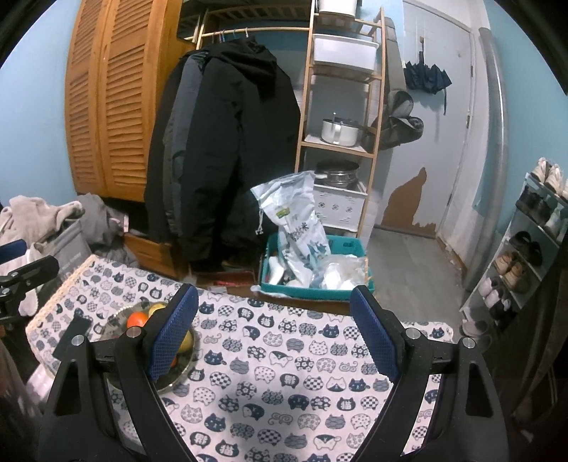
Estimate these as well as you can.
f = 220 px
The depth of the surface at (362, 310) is 9.5 cm.
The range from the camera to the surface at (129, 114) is 63.5 cm.
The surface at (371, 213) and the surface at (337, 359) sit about 93.6 cm from each other.
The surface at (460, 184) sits 128.2 cm from the camera.
